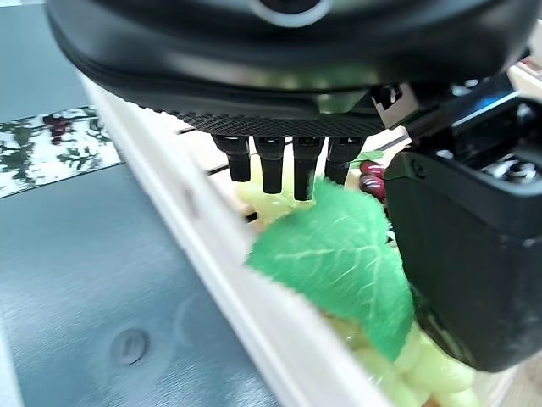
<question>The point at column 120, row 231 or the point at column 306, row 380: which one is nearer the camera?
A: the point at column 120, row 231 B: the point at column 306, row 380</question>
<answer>B</answer>
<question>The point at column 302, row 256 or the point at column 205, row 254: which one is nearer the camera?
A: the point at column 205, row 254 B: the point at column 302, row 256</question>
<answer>B</answer>
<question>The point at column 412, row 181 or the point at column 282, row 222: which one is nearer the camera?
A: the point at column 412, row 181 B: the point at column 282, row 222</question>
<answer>A</answer>
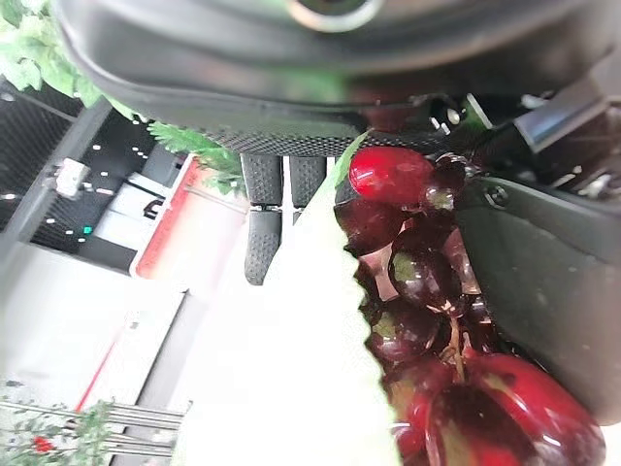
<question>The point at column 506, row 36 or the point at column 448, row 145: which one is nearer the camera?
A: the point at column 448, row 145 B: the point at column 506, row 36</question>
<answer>B</answer>
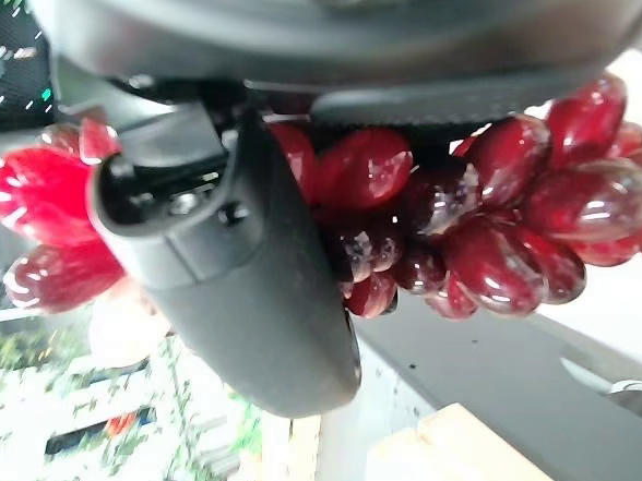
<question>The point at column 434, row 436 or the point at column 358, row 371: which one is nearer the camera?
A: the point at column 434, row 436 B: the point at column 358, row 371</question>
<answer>B</answer>
